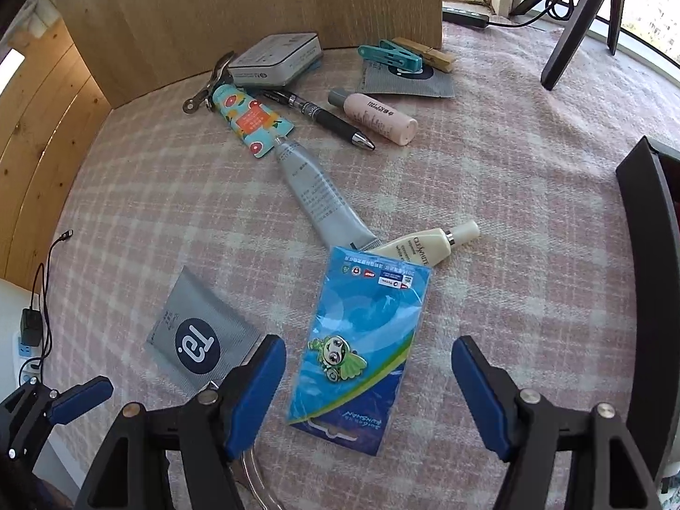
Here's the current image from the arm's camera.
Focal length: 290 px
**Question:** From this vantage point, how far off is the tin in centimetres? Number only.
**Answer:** 17.9

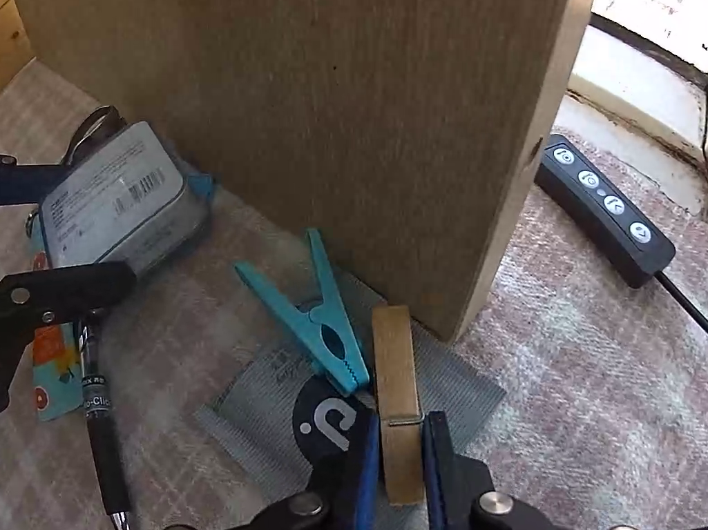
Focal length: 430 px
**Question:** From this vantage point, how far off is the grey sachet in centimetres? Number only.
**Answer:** 12.5

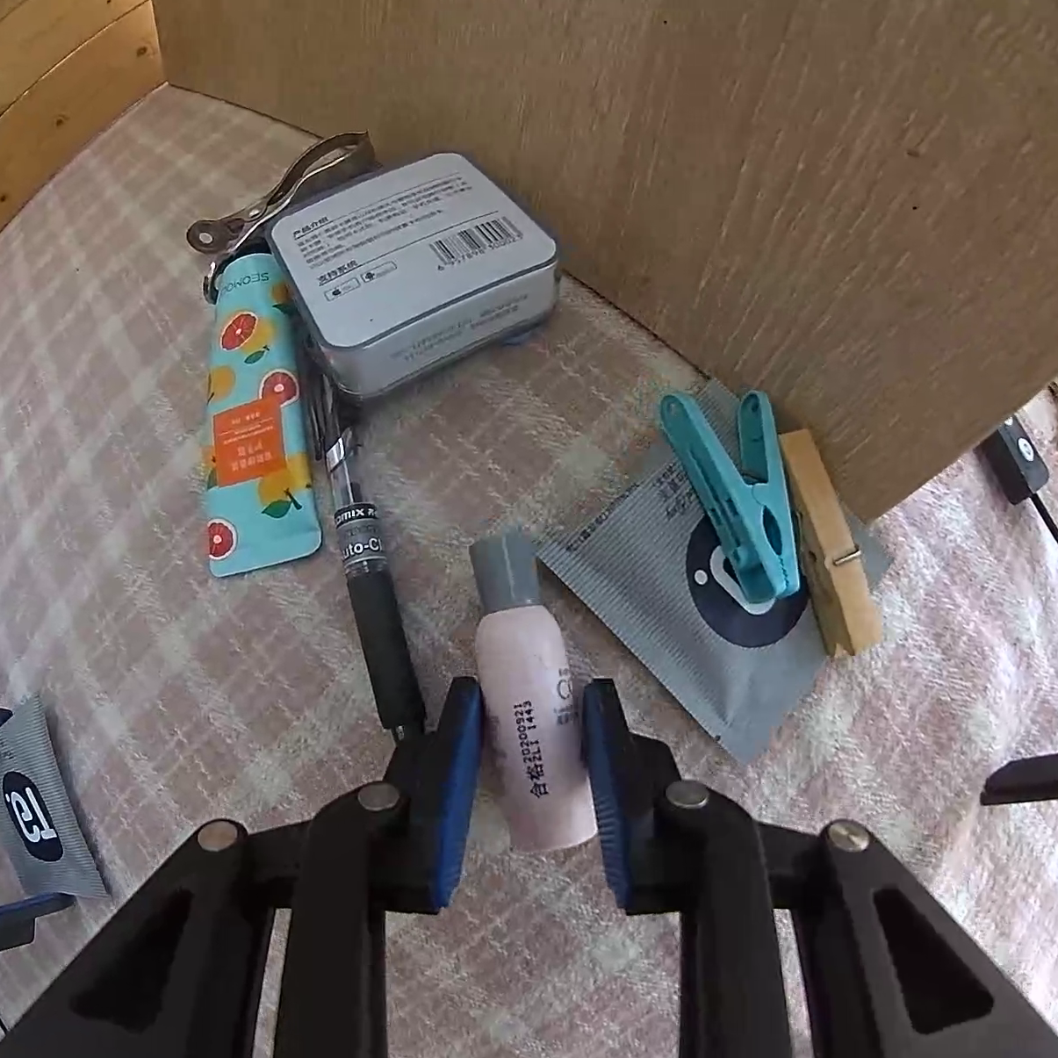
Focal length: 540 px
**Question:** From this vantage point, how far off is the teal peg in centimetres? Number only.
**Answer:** 11.9

